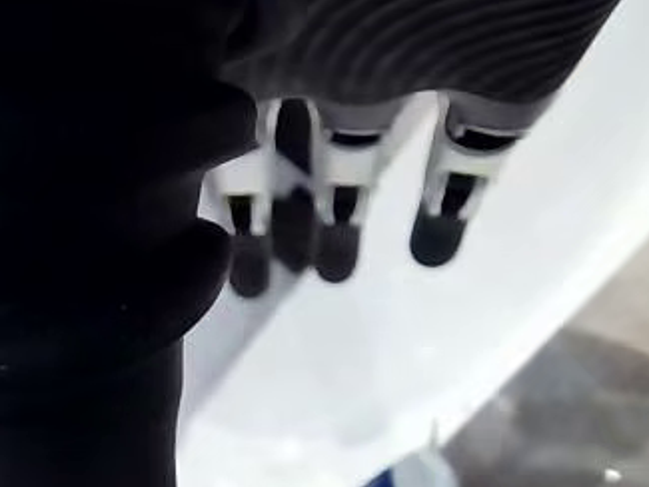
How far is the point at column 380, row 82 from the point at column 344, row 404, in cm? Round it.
34 centimetres.
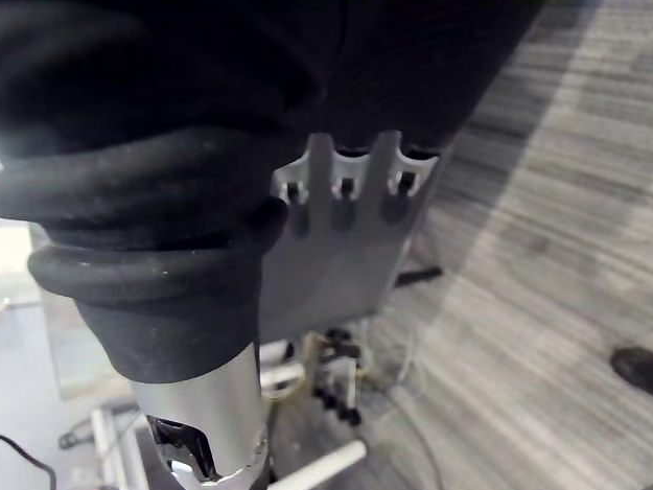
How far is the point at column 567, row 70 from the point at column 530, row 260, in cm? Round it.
34 centimetres.
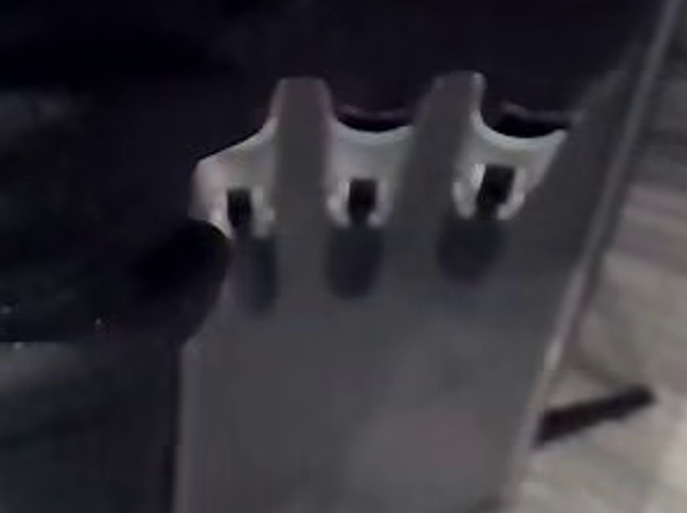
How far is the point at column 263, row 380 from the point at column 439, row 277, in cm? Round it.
13 centimetres.
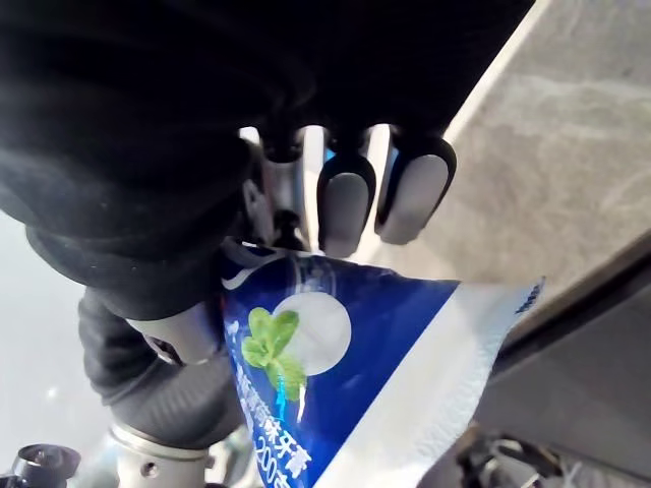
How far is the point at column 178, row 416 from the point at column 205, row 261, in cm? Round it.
10 centimetres.
